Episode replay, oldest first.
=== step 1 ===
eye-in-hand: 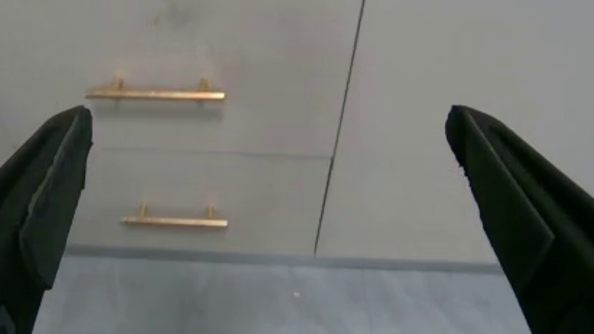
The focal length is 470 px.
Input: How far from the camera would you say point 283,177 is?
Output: 0.658 m.
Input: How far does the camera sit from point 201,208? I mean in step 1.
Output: 0.703 m.
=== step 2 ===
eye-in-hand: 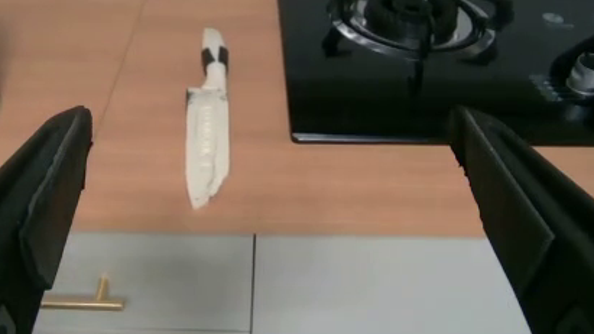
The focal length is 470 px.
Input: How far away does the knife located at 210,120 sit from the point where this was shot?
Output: 0.457 m.
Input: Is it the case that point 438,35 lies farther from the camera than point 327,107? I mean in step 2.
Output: Yes.
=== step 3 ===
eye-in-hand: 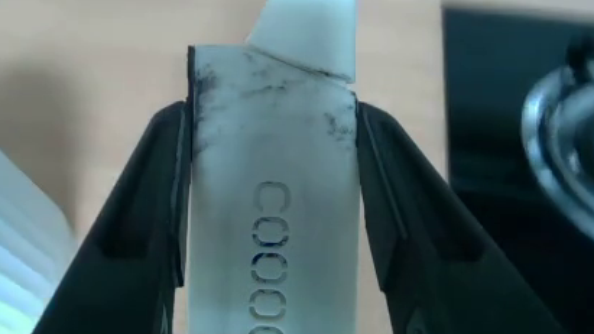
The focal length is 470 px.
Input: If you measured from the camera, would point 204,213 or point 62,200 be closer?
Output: Point 204,213.
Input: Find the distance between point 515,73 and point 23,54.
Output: 0.592 m.
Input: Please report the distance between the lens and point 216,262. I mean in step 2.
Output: 0.475 m.
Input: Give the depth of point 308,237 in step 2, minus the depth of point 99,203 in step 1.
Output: -0.270 m.
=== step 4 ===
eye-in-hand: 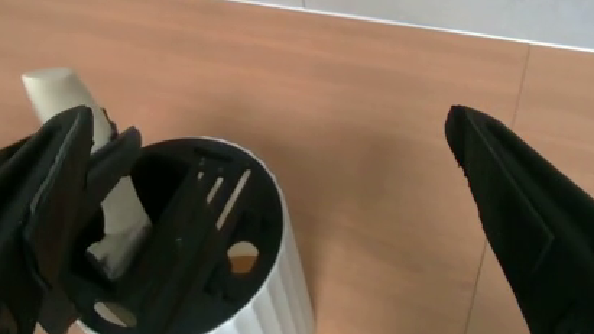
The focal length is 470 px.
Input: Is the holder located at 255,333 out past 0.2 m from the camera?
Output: Yes.
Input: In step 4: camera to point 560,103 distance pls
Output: 0.603 m.
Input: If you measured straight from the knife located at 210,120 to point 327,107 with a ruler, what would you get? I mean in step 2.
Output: 0.129 m.
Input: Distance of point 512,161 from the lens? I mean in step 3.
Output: 0.499 m.
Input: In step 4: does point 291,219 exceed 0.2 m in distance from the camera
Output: Yes.
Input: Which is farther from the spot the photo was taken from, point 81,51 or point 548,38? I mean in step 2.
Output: Point 548,38.
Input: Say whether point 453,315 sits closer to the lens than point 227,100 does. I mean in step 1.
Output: No.
